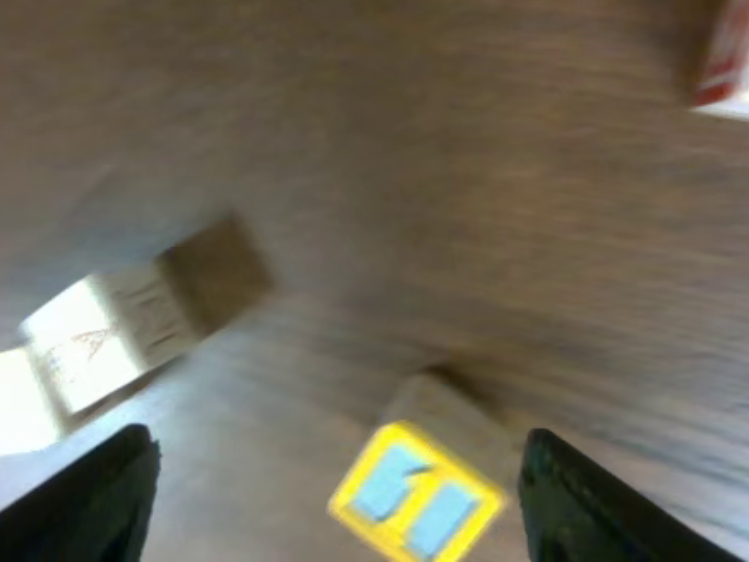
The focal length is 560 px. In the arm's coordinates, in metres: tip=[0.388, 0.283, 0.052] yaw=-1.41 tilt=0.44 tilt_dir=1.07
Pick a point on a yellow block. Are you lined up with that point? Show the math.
Yellow block: at (417, 502)
Where the gripper would land: (412, 347)
Gap right in the picture ≈ 0.009 m
Gap up in the picture ≈ -0.026 m
Picture right, in the arm's axes = (cos(yaw), sin(yaw)) = (cos(-1.41), sin(-1.41)) = (0.160, -0.987)
Picture up, in the arm's axes = (-sin(yaw), cos(yaw)) = (0.987, 0.160)
Move = gap right · picture right + gap up · picture up = 0.009 · (0.160, -0.987) + (-0.026) · (0.987, 0.160) = (-0.024, -0.013) m
Goal = tip + move = (0.388, 0.283) + (-0.024, -0.013) = (0.364, 0.270) m
Length of the move = √((-0.024)² + (-0.013)²) = 0.027 m
Lined up (within 0.02 m)? 0.027 ≥ 0.02, so no
